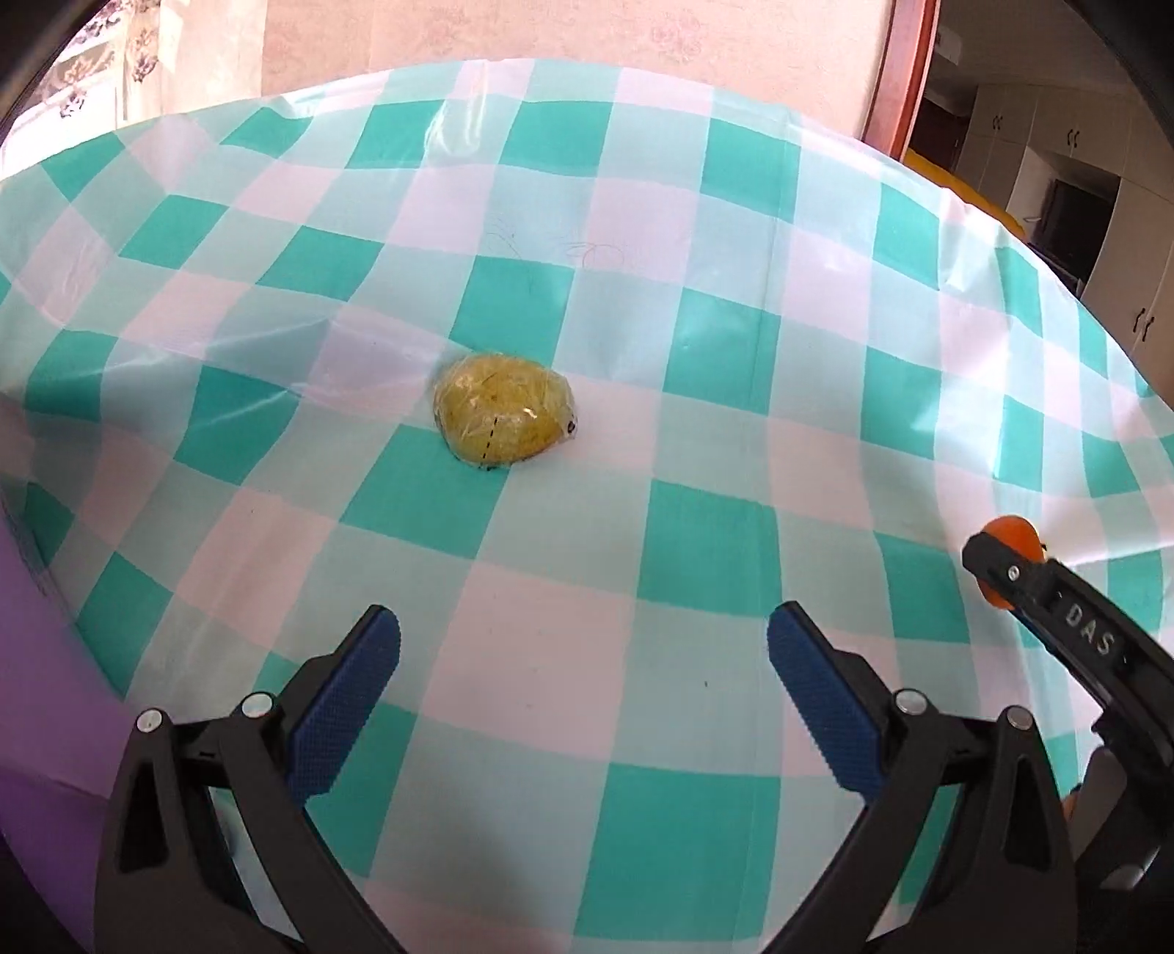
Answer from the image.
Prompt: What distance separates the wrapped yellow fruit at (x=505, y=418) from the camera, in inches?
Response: That's 6.8in.

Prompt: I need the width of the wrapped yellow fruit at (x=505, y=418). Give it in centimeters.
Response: Roughly 6.0cm.

